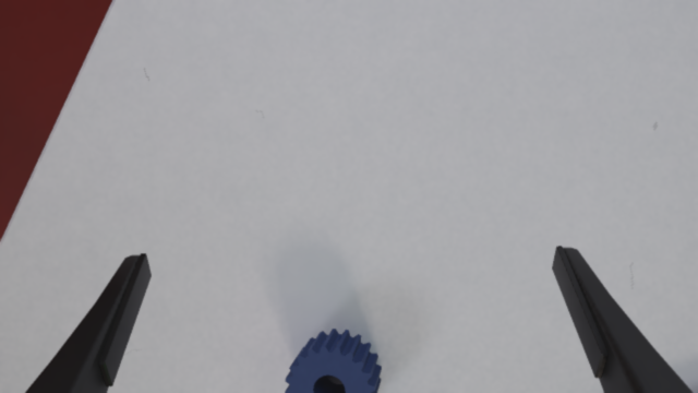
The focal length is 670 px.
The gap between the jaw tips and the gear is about 2.8 inches.
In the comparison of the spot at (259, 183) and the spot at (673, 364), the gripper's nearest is the spot at (259, 183).
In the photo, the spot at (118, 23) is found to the left of the gripper.
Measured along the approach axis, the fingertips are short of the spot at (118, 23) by 4.0 inches.
